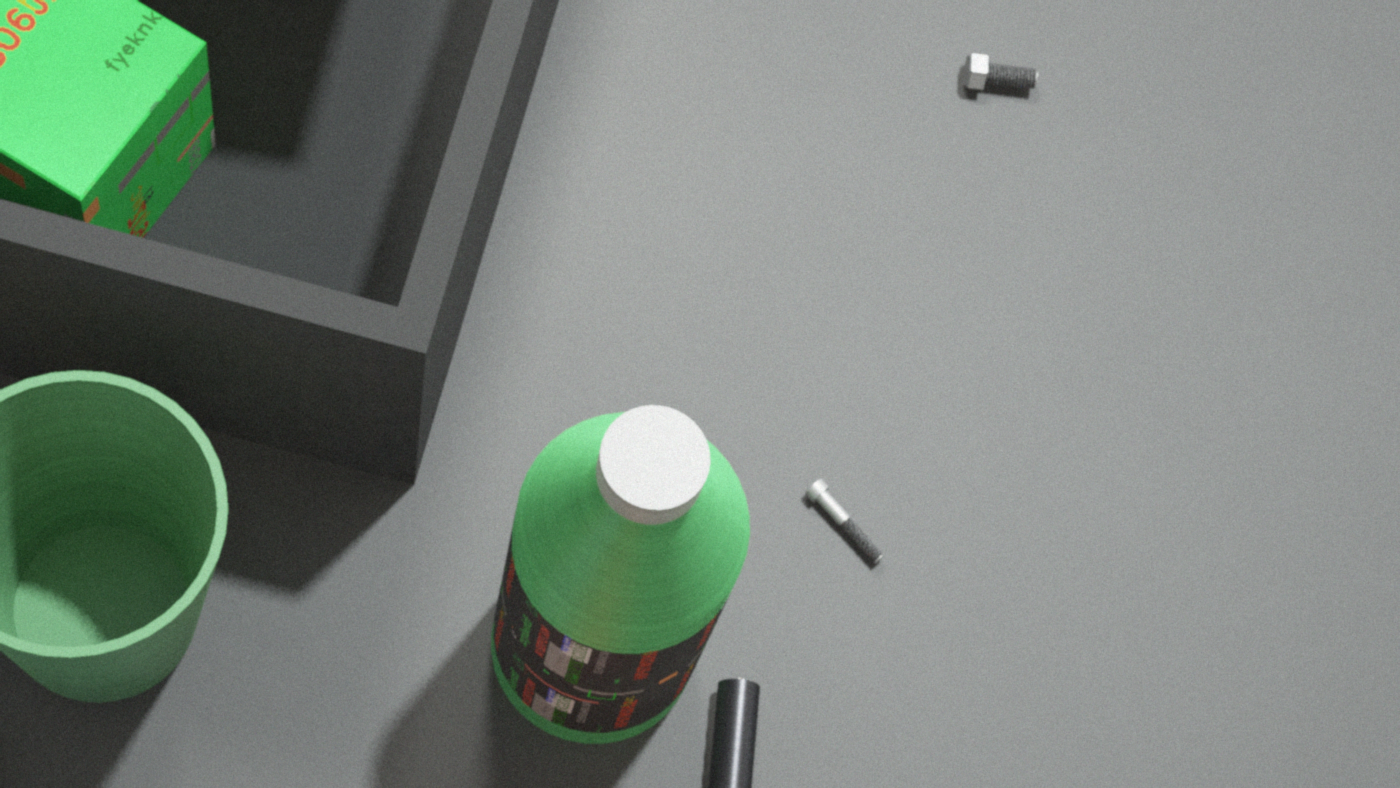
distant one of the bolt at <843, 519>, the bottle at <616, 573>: the bolt
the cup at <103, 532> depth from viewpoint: 881 mm
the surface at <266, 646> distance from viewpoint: 879 mm
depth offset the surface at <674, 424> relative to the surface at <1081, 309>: -236 mm
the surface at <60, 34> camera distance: 862 mm
